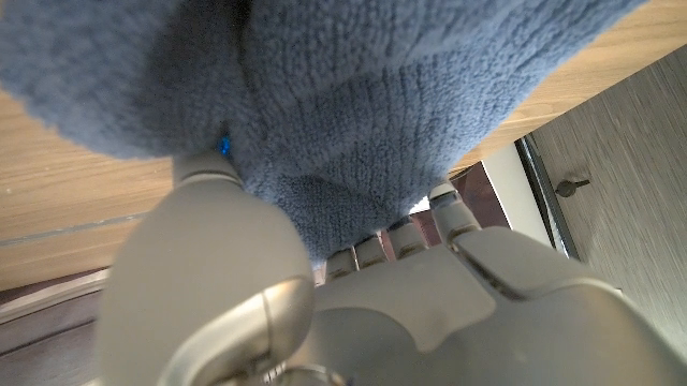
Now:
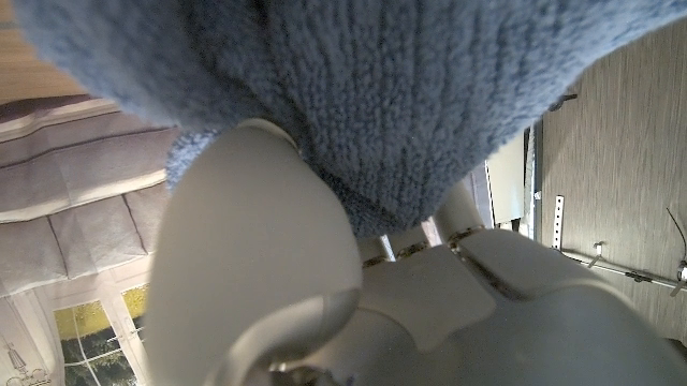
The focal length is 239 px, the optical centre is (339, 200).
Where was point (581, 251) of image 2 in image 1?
out of view
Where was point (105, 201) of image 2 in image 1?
out of view
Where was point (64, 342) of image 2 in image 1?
out of view
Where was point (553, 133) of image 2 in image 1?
[577, 219]
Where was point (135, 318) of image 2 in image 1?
out of view
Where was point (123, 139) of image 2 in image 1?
[81, 332]
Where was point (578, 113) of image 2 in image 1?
[597, 197]
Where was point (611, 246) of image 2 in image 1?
out of view
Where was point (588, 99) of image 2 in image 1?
[603, 183]
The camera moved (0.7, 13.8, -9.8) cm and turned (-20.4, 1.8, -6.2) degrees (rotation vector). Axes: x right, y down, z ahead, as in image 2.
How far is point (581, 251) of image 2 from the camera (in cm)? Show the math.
Same point in image 1: out of view, so can't triangulate
Estimated depth ≈ 149.6 cm
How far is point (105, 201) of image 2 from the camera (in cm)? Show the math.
Same point in image 1: out of view, so can't triangulate
Estimated depth ≈ 56.1 cm
